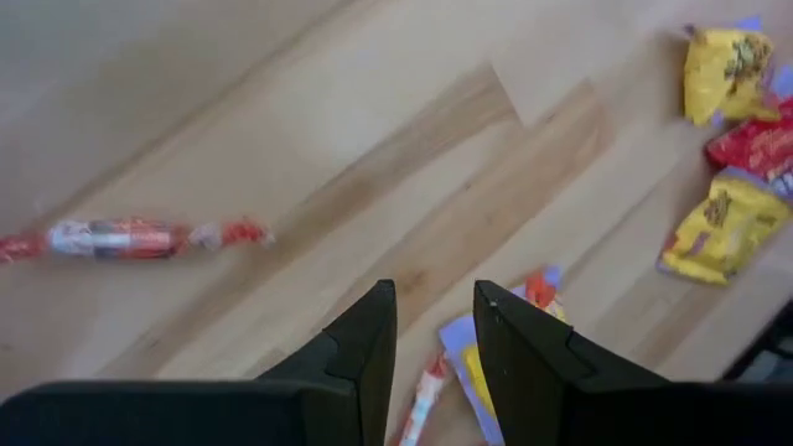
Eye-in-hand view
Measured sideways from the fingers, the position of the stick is 4.7 inches to the left.
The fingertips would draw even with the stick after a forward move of 1.9 inches.
